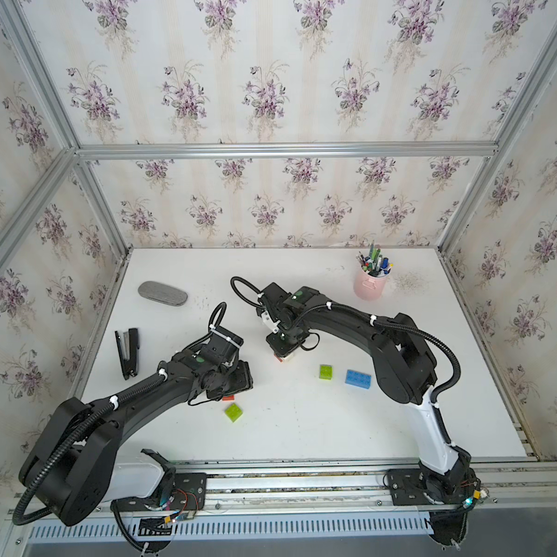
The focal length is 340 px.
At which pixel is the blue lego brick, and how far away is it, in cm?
(352, 377), 89.7 cm
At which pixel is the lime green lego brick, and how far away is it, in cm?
(233, 412), 84.0 cm
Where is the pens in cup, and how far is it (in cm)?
(374, 265), 105.8 cm
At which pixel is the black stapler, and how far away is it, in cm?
(128, 340), 95.2 cm
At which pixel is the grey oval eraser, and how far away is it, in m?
(160, 292), 1.046 m
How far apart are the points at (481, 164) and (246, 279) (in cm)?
79.7
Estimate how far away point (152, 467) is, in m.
0.615
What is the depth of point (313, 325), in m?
0.675
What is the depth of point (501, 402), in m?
0.885
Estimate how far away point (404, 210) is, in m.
1.158
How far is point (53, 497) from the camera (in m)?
0.406
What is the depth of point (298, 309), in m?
0.676
